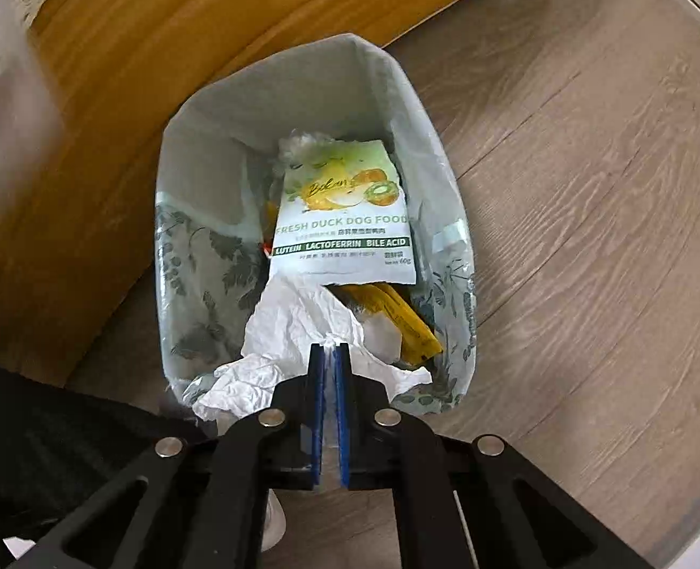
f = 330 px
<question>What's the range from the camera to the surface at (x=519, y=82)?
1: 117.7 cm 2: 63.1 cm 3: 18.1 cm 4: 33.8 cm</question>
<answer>4: 33.8 cm</answer>
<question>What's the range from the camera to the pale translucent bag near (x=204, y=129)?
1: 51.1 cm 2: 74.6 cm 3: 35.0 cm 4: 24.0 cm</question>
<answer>4: 24.0 cm</answer>
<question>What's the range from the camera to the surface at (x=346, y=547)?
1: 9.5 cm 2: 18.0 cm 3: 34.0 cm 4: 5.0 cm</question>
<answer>3: 34.0 cm</answer>
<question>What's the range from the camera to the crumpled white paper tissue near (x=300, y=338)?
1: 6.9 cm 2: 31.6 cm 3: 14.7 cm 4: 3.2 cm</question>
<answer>3: 14.7 cm</answer>
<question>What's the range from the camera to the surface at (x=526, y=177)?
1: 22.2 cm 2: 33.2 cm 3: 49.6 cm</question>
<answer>2: 33.2 cm</answer>
